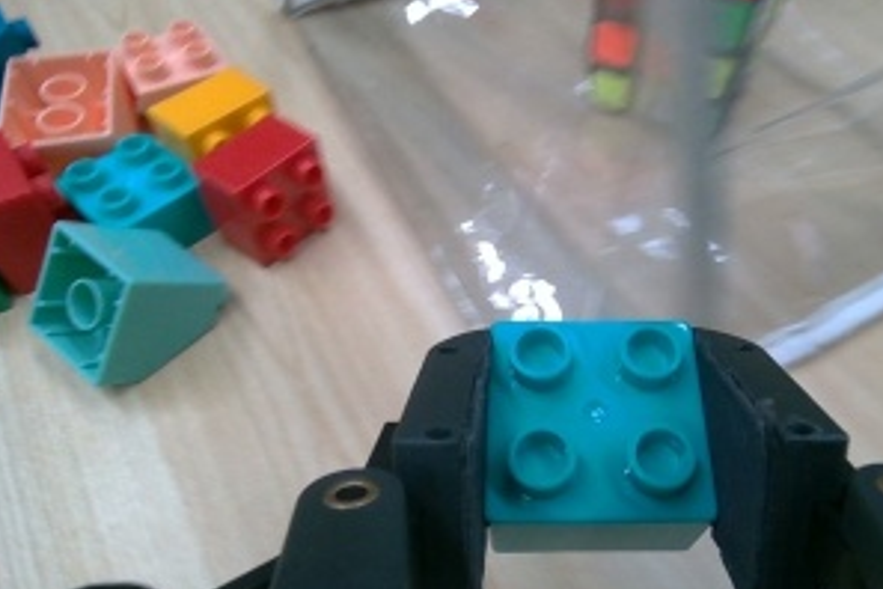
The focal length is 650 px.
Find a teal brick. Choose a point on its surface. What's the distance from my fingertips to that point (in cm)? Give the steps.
Where the fingertips would meet: at (588, 374), depth ≈ 11.2 cm
Teal brick: at (599, 426), depth ≈ 9.2 cm
Ahead = object depth − fingertip depth = 9.2 − 11.2 = -2.0 cm
Right of the fingertips ≈ 0.0 cm
Down from the fingertips ≈ 0.6 cm
Distance = √(ahead² + right² + down²) = √((-2.0)² + 0.0² + 0.6²) = 2.1 cm
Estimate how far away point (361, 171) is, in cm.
23.1
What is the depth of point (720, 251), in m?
0.22
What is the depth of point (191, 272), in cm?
17.9
